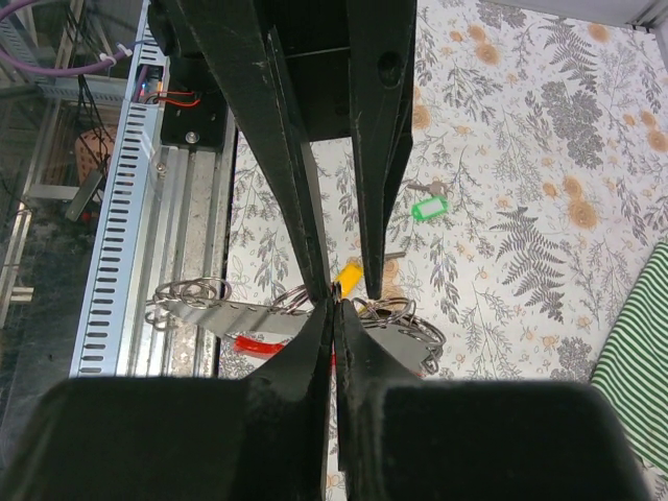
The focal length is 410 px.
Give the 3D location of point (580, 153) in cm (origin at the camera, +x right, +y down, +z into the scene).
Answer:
(35.7, -14.9, 59.3)

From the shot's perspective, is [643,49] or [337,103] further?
[643,49]

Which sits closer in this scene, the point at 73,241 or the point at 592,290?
the point at 73,241

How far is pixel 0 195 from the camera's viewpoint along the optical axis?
555 mm

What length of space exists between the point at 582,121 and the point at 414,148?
0.952ft

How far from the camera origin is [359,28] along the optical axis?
0.114 meters

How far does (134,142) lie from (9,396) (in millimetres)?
280

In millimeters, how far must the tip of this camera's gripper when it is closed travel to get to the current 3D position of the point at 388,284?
327

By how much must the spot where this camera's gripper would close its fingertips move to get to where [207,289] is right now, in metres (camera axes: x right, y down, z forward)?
(-0.136, 0.017, 0.277)

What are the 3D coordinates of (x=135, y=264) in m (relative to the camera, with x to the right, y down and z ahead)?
(-0.210, 0.010, 0.420)

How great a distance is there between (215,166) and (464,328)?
1.132 ft

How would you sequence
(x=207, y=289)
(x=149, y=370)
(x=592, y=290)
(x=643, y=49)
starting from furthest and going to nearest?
(x=643, y=49) > (x=592, y=290) > (x=207, y=289) > (x=149, y=370)

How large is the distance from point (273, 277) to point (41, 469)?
41.9 cm

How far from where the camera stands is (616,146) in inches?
24.17

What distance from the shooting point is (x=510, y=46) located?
0.636m

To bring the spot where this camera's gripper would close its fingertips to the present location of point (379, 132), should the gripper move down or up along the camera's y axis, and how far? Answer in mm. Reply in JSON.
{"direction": "up", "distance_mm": 57}

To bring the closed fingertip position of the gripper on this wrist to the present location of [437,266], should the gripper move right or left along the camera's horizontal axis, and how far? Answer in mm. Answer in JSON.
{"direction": "right", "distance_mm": 120}

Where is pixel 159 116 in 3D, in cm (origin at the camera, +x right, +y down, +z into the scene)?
(-21.0, -16.4, 47.8)

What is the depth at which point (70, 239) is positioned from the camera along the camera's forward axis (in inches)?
16.35

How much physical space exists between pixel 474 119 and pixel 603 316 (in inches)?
12.27

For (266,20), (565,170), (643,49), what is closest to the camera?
(266,20)

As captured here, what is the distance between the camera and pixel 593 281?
1.731 ft

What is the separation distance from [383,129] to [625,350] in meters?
0.524

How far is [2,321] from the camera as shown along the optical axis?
1.247ft

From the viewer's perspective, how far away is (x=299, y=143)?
5.33 inches

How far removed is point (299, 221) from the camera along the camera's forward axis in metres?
0.141
